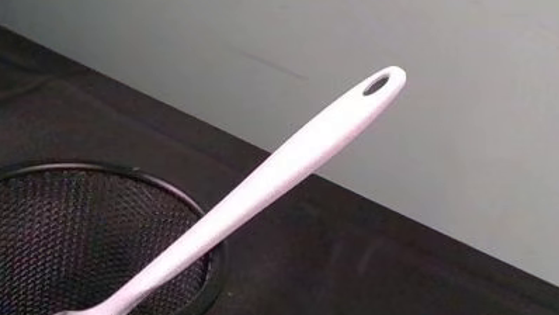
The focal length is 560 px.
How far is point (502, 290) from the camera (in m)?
0.392
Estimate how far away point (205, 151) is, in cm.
42.2
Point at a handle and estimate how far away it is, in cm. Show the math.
Location: (326, 134)
Edges: (243, 181), (265, 208)
Apparent size = sqrt((265 - 243)^2 + (208 - 181)^2) = 35 px
True size: about 1.2 cm
Depth = focal length * true size / apparent size = 560 * 1.2 / 35 = 19.2 cm
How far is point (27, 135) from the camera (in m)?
0.375
